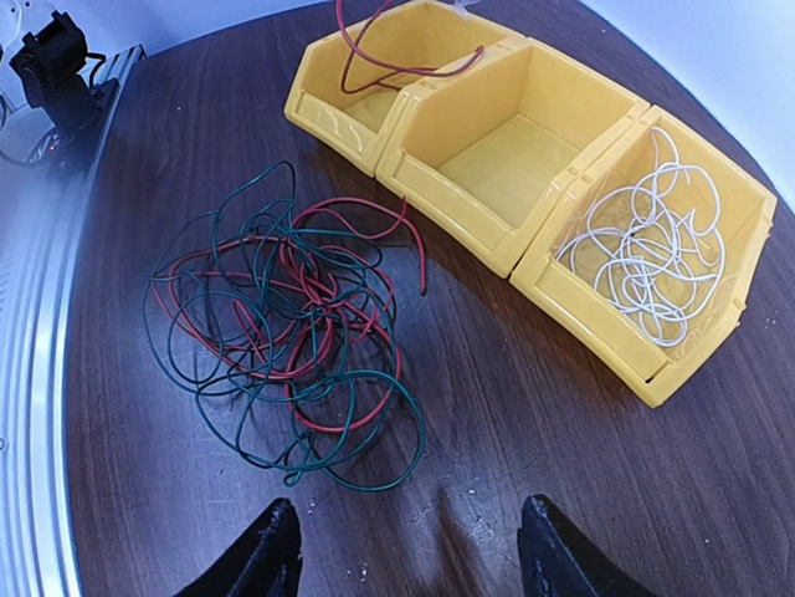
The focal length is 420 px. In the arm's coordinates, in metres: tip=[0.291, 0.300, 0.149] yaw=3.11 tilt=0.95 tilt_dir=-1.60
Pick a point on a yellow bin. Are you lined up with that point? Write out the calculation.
Yellow bin: at (652, 370)
Spot straight below the gripper: (413, 522)
Gap right in the image ~ 0.136 m
Gap up in the image ~ 0.069 m
Image right, in the arm's axes = (cos(yaw), sin(yaw)) = (cos(3.11), sin(3.11)) = (-1.000, 0.032)
Image up, in the arm's axes = (-sin(yaw), cos(yaw)) = (-0.032, -1.000)
Move = gap right * image right + gap up * image up = 0.136 * (-1.000, 0.032) + 0.069 * (-0.032, -1.000) = (-0.138, -0.065) m
Goal = tip + move = (0.291, 0.300) + (-0.138, -0.065) = (0.153, 0.235) m
Distance to move = sqrt((-0.138)**2 + (-0.065)**2) = 0.153 m
Lined up (within 0.02 m)? 0.153 >= 0.02, so no
